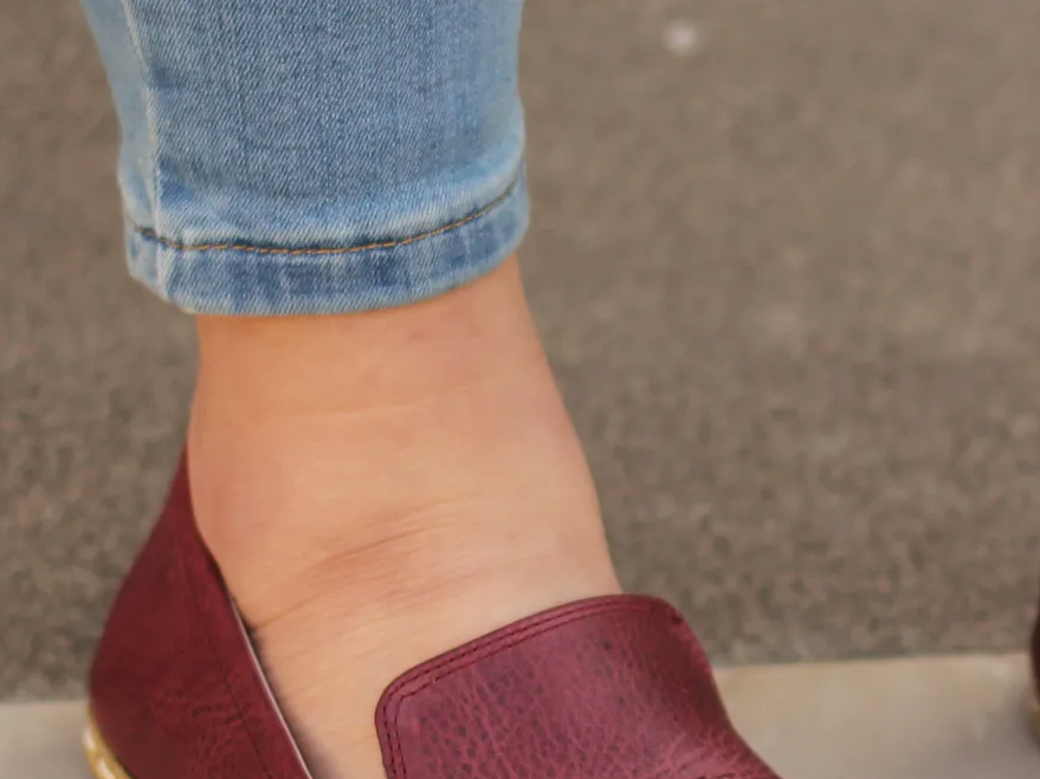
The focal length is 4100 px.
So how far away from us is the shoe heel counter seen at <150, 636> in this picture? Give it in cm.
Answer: about 87.4 cm
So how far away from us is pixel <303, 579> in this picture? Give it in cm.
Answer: about 83.8 cm
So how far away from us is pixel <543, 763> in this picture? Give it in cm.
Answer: about 81.6 cm
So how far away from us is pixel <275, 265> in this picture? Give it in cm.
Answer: about 79.4 cm
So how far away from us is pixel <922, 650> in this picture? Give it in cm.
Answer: about 98.8 cm
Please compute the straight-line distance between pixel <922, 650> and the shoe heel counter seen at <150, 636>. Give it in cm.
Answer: about 19.7 cm
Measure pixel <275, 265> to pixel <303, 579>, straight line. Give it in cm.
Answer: about 7.6 cm
